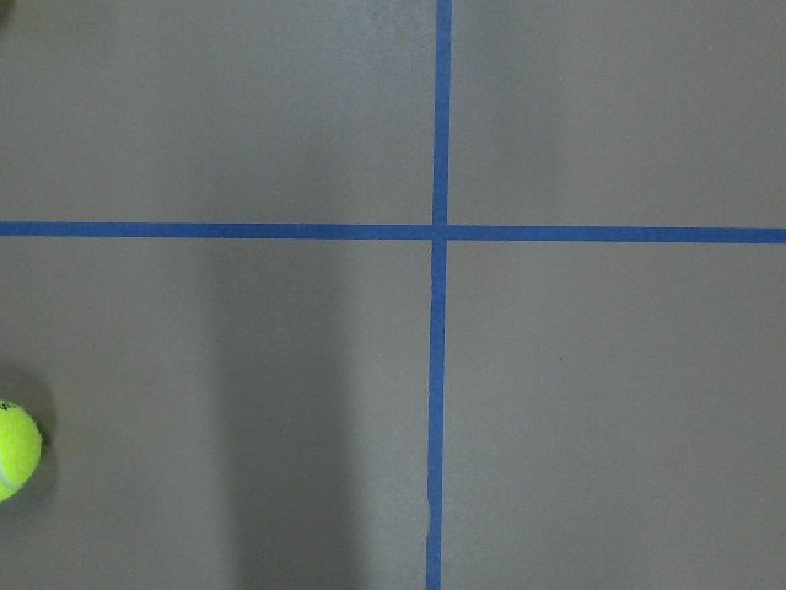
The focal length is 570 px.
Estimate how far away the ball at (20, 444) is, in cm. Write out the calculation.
Real size ≈ 5.1 cm
Edge pixels: (20, 407), (20, 488)
Size in pixels = 488 − 407 = 81 px
Depth = focal length × real size ÷ size in pixels = 570 × 5.1 ÷ 81 = 35.9 cm
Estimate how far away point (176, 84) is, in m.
0.388
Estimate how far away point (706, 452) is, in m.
0.384
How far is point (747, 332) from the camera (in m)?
0.381
